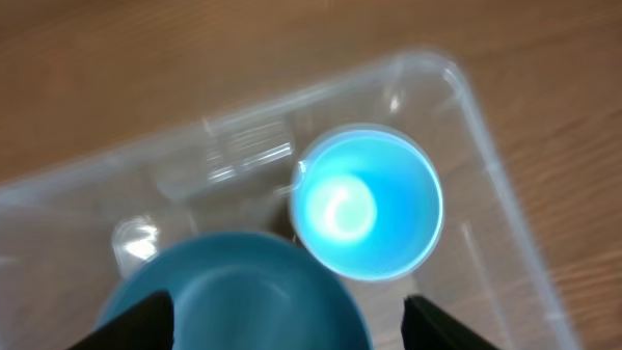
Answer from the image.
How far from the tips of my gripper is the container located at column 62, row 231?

around 287 millimetres

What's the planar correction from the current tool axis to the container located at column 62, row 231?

204 millimetres to the left; 94 millimetres down

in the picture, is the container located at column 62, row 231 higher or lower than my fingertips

higher

